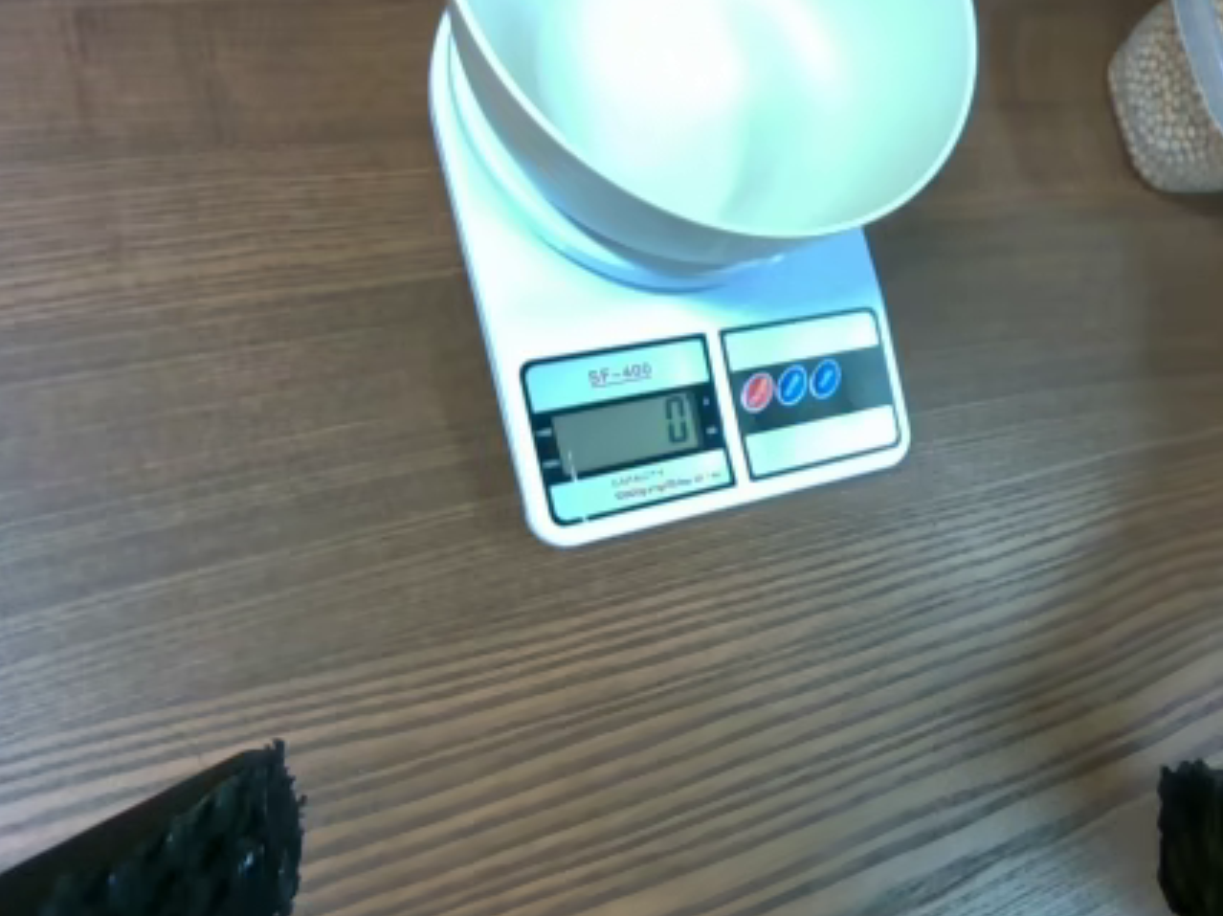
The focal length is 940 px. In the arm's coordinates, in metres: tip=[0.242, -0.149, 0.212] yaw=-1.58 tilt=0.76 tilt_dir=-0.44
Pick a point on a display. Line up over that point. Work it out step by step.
Display: at (630, 432)
Going straight down, the gripper lands at: (490, 721)
Offset right in the picture ≈ 0.037 m
Offset up in the picture ≈ 0.095 m
Picture right, in the arm's axes = (cos(yaw), sin(yaw)) = (cos(-1.58), sin(-1.58)) = (-0.009, -1.000)
Picture up, in the arm's axes = (-sin(yaw), cos(yaw)) = (1.000, -0.009)
Move = offset right · picture right + offset up · picture up = 0.037 · (-0.009, -1.000) + 0.095 · (1.000, -0.009) = (0.095, -0.038) m
Target = tip + move = (0.242, -0.149) + (0.095, -0.038) = (0.337, -0.187) m
Length of the move = √(0.095² + (-0.038)²) = 0.102 m
Already lined up (within 0.02 m)? 0.102 ≥ 0.02, so no
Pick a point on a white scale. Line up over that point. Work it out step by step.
White scale: at (701, 400)
Going straight down, the gripper lands at: (490, 721)
Offset right in the picture ≈ 0.062 m
Offset up in the picture ≈ 0.110 m
Picture right, in the arm's axes = (cos(yaw), sin(yaw)) = (cos(-1.58), sin(-1.58)) = (-0.009, -1.000)
Picture up, in the arm's axes = (-sin(yaw), cos(yaw)) = (1.000, -0.009)
Move = offset right · picture right + offset up · picture up = 0.062 · (-0.009, -1.000) + 0.110 · (1.000, -0.009) = (0.109, -0.063) m
Target = tip + move = (0.242, -0.149) + (0.109, -0.063) = (0.351, -0.212) m
Length of the move = √(0.109² + (-0.063)²) = 0.126 m
Already lined up (within 0.02 m)? 0.126 ≥ 0.02, so no
